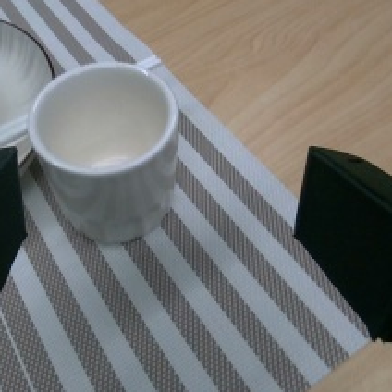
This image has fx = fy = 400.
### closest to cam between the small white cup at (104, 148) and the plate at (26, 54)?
the small white cup

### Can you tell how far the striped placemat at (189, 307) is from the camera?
0.194 metres

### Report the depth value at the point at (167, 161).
0.174 metres

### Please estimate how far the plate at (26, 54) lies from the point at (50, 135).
0.108 metres

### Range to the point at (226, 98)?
0.268 metres

